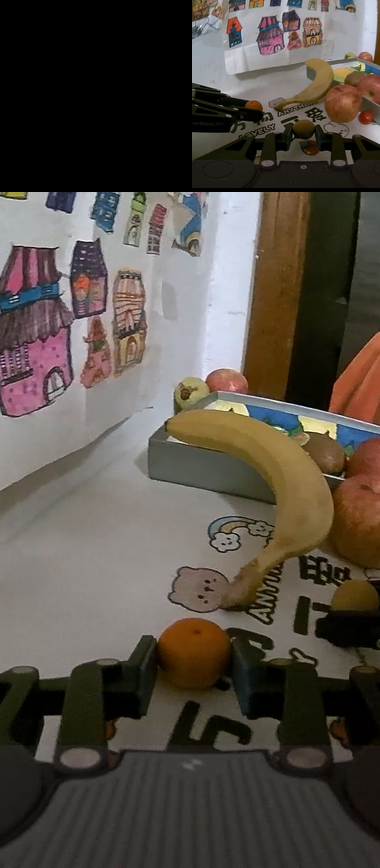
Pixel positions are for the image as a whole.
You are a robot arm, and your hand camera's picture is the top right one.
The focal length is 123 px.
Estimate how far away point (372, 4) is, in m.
0.373
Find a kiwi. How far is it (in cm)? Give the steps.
Pixel: (303, 129)
Edges: (303, 119), (303, 139)
Apparent size = 139 - 119 = 20 px
Physical size ≈ 2.2 cm
Distance from the camera = focal length * physical size / apparent size = 123 * 2.2 / 20 = 13.5 cm
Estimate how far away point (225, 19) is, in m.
0.211
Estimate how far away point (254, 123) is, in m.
0.201
